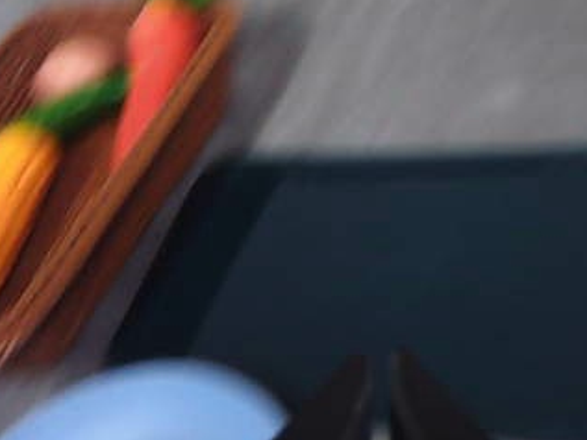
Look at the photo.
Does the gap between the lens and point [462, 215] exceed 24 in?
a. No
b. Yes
a
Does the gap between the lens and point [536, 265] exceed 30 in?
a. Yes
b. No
b
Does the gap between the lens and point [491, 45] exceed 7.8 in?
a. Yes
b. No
a
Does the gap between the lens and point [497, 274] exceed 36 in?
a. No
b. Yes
a
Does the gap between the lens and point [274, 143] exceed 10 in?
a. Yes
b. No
a
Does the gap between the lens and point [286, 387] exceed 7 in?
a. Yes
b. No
a
